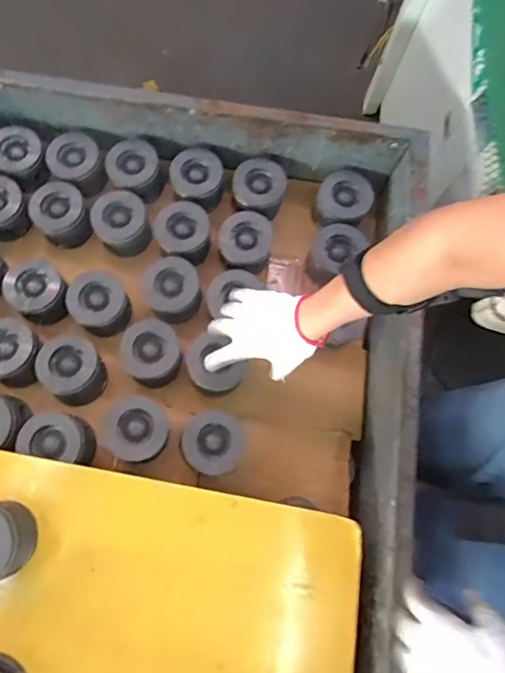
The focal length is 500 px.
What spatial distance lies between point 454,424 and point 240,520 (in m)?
0.324

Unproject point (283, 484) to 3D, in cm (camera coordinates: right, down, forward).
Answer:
(4.2, 21.0, 76.3)

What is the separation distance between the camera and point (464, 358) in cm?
117.2

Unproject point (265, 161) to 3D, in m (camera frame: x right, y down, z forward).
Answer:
(0.021, -0.288, 0.801)

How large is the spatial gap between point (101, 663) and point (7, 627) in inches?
4.46

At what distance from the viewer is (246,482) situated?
2.494ft

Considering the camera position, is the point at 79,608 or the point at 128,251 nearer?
the point at 79,608

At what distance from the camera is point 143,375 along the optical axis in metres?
0.717

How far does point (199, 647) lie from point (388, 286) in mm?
471

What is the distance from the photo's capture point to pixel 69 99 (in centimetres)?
74.4

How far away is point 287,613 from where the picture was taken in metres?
0.640

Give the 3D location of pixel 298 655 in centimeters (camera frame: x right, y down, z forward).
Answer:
(5.1, 36.2, 62.8)

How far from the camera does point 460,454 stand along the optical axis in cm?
72.1

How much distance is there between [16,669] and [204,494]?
269mm

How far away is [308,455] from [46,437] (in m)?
0.370

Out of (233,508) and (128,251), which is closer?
(233,508)

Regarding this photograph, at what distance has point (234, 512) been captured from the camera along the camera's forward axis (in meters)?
0.655

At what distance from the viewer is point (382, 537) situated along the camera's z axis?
0.664 m

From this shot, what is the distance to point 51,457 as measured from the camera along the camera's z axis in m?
0.650

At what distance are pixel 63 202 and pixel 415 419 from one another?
60.4cm

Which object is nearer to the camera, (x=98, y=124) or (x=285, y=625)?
(x=285, y=625)
